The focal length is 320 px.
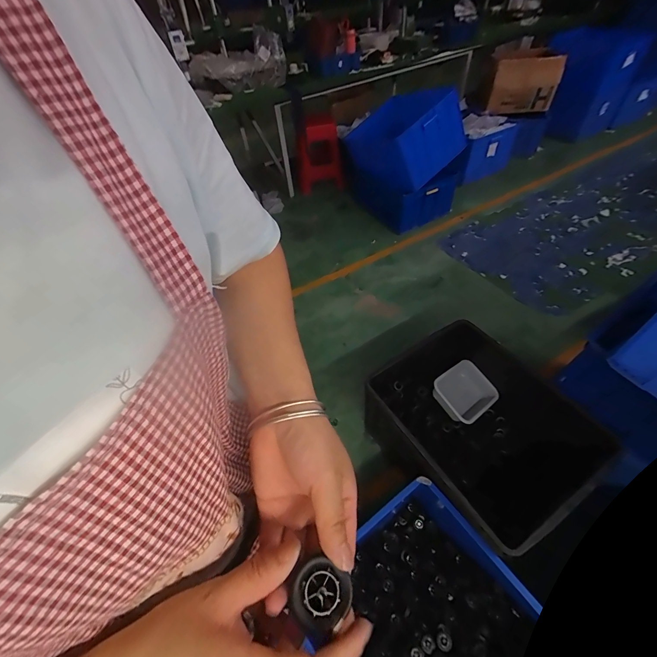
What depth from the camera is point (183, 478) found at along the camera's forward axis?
0.521ft

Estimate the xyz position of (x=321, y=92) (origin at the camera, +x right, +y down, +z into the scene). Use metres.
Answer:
(-0.052, -1.605, 2.145)

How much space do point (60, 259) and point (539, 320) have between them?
5.968 feet

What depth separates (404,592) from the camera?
0.885 metres

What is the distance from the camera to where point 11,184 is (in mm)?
112

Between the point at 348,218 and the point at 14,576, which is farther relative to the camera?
the point at 348,218

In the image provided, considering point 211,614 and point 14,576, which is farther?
point 211,614

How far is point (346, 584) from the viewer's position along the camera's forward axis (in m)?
0.208

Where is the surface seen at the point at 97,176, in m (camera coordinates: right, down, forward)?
(-0.094, -0.062, 0.127)

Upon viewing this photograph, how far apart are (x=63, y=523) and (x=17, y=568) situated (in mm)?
17

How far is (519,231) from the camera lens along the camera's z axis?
1.946 m

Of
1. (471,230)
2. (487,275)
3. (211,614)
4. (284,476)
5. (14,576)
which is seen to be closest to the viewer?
(14,576)

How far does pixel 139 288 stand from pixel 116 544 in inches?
4.41

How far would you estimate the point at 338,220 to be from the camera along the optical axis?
2.286 metres

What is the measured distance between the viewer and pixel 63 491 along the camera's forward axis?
0.116m

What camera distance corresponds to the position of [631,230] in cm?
180.7

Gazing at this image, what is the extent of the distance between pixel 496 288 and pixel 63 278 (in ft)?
6.214

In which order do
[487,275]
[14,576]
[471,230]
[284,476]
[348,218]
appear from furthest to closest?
[348,218]
[471,230]
[487,275]
[284,476]
[14,576]

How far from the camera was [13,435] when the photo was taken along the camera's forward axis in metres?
0.109

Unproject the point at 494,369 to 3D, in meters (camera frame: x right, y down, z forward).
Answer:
(0.578, 0.141, 1.139)

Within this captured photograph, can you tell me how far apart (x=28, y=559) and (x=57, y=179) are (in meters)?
0.140

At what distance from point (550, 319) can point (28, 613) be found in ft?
6.085

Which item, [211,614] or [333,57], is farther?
[333,57]
